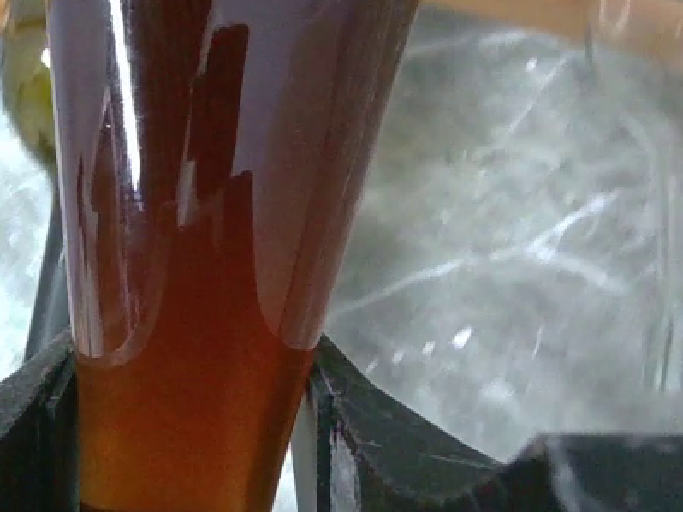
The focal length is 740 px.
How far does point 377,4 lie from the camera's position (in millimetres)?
99

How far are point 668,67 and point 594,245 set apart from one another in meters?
0.06

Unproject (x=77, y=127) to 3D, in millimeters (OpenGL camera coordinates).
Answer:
(-37, 18, -100)

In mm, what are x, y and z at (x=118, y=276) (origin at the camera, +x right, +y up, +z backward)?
(-32, -3, -102)

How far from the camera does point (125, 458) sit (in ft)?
0.36

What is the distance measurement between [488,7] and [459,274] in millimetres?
88

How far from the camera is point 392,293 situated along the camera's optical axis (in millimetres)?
252

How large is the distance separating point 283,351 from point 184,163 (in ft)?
0.11

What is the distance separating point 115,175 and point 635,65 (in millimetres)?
186

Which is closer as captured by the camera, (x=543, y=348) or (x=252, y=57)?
(x=252, y=57)

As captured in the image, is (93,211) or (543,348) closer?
(93,211)

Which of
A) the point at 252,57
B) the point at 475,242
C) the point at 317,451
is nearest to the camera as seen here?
the point at 252,57

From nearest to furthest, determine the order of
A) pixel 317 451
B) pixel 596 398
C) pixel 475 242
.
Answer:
1. pixel 317 451
2. pixel 596 398
3. pixel 475 242

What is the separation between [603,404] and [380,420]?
0.15 m

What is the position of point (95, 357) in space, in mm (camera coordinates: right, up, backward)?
(-38, -15, -109)

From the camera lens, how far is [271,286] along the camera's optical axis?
0.346ft

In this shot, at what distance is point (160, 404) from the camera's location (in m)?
0.11

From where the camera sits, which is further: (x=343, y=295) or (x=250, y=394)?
(x=343, y=295)

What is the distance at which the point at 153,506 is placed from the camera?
112 mm

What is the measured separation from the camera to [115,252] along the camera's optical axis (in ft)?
0.33

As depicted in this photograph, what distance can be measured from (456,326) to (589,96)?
0.08 meters

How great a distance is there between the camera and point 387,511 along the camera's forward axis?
70mm

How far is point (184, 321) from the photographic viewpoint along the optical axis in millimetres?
103
